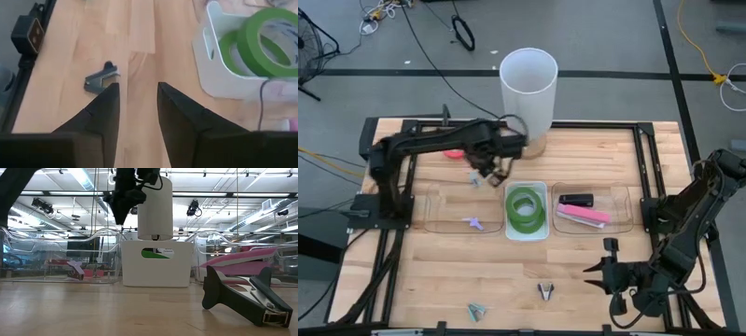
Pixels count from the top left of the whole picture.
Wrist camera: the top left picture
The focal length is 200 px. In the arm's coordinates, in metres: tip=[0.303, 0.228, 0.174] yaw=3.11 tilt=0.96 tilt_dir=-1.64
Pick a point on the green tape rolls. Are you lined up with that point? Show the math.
Green tape rolls: at (277, 36)
Where the gripper would land if lowered straight down: (120, 152)
Gap right in the picture: about 0.262 m
Gap up in the picture: about 0.176 m
Picture right, in the arm's axes = (cos(yaw), sin(yaw)) = (cos(3.11), sin(3.11)) = (-1.000, 0.032)
Picture up, in the arm's axes = (-sin(yaw), cos(yaw)) = (-0.032, -1.000)
Move = gap right * picture right + gap up * picture up = 0.262 * (-1.000, 0.032) + 0.176 * (-0.032, -1.000) = (-0.268, -0.168) m
New position = tip + move = (0.303, 0.228) + (-0.268, -0.168) = (0.035, 0.060) m
Distance to move = sqrt((-0.268)^2 + (-0.168)^2) = 0.316 m
Lined up (within 0.02 m)? 0.316 >= 0.02, so no
